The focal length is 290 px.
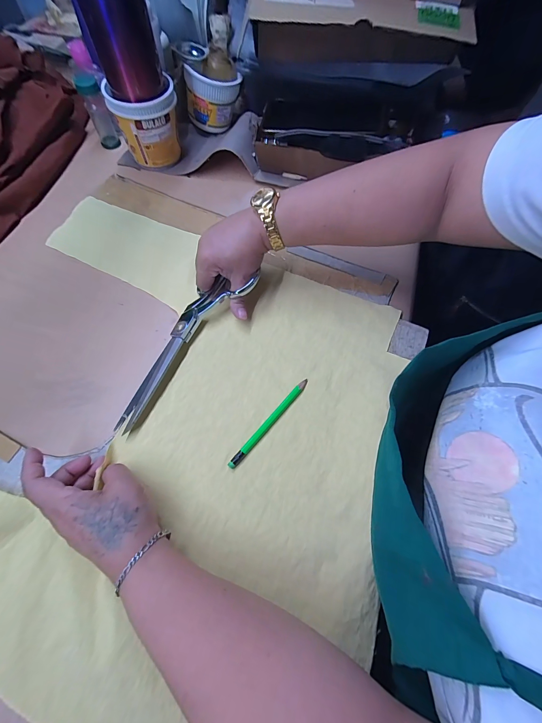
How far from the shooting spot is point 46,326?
348 millimetres

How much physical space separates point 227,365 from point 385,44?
432 mm

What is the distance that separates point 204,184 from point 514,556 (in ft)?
1.793

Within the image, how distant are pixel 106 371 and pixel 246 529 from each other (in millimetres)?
226

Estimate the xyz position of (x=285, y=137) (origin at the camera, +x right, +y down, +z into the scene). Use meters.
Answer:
(0.020, -0.310, 0.404)

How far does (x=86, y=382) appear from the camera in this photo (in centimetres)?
32.7

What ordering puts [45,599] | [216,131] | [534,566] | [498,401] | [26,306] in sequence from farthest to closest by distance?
[216,131] → [26,306] → [45,599] → [498,401] → [534,566]

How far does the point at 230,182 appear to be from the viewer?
1.521ft

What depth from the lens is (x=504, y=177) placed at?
0.676 ft

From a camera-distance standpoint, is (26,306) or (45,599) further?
(26,306)

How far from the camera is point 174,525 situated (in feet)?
0.876

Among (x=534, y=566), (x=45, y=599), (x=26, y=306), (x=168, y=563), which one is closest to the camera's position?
(x=534, y=566)

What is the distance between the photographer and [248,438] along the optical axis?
302mm

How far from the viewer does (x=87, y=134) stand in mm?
496

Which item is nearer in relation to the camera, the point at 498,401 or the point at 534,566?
the point at 534,566

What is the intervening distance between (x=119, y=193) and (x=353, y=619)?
595mm

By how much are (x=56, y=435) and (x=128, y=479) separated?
11.4 centimetres

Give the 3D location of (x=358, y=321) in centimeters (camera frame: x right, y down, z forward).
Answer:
(10.9, -5.0, 36.3)

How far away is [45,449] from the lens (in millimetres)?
293

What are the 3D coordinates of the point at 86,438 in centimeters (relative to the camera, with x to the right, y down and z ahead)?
(-18.8, 7.8, 29.8)

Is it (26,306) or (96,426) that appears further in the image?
(26,306)

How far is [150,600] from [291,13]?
58.3cm

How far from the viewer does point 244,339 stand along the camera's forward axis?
0.349 m
